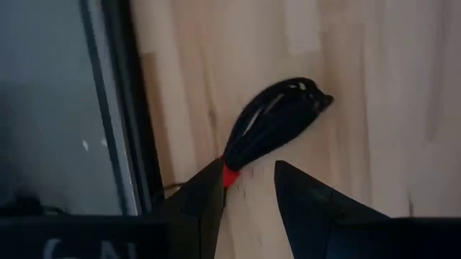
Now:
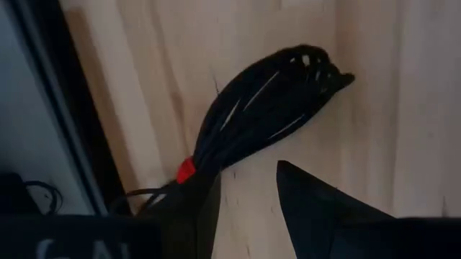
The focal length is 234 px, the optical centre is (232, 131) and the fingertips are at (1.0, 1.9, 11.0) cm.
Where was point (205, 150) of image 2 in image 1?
[231, 152]
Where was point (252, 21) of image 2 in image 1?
[268, 60]
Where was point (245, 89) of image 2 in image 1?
[261, 104]
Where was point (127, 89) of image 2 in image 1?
[176, 105]
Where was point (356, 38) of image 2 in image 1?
[335, 75]
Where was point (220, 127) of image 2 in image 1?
[242, 134]
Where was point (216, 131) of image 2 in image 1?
[239, 137]
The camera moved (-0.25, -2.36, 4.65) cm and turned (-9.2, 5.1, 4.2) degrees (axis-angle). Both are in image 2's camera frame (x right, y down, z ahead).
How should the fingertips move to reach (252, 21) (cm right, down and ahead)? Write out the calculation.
Same point in image 1: (268, 60)
Lens distortion: small
Without the rotation = (268, 60) rotated by (9.2, -5.1, -4.2) degrees = (242, 15)
Shift in x = 242 − 252 = -10 px
Pixels from centre = 242 − 232 = 10 px
Depth = (focal length × move right − pixels from centre × move ahead) / shift = (234 × (-0.25) − 10 × 4.65) / (-10) = (-58.5 − 46.5) / (-10) = -105 / (-10) = 10.5 cm
Right of the camera = (x − centre x) × depth / focal length = (252 − 232) × 10.5 / 234 = 0.9 cm
Down from the camera = (y − centre y) × depth / focal length = (21 − 131) × 10.5 / 234 = -4.9 cm
Offset = (right, down, depth) − fingertips = (0.9, -4.9, 10.5) − (1.0, 1.9, 11.0) = (-0.1, -6.8, -0.5) cm
If I closed now, would that point be between the fingertips? no
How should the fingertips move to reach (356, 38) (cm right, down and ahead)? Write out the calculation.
Same point in image 1: (335, 75)
Lens distortion: small
Without the rotation = (335, 75) rotated by (9.2, -5.1, -4.2) degrees = (310, 29)
Shift in x = 310 − 356 = -46 px
Pixels from centre = 310 − 232 = 78 px
Depth = (focal length × move right − pixels from centre × move ahead) / shift = (234 × (-0.25) − 78 × 4.65) / (-46) = (-58.5 − 362.7) / (-46) = -421.2 / (-46) = 9.2 cm
Right of the camera ≈ 5.0 cm
Down from the camera ≈ -3.7 cm
Offset = (right, down, depth) − fingertips = (5.0, -3.7, 9.2) − (1.0, 1.9, 11.0) = (4.0, -5.6, -1.8) cm
If I closed now, would that point be between the fingertips? no
